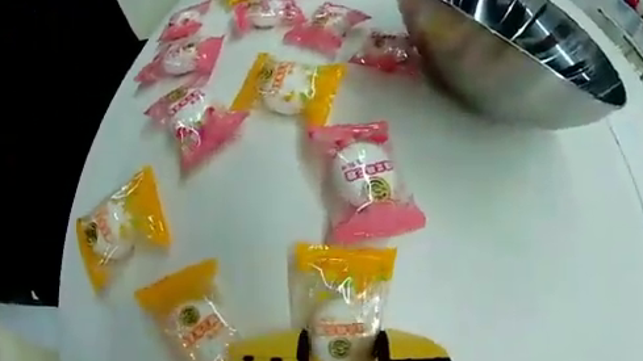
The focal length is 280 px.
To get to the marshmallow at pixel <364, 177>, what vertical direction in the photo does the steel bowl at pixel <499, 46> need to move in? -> down
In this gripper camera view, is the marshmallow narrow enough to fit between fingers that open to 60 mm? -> yes
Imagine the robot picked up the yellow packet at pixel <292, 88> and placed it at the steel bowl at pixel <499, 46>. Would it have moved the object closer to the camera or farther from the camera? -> closer
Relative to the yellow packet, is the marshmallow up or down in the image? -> down
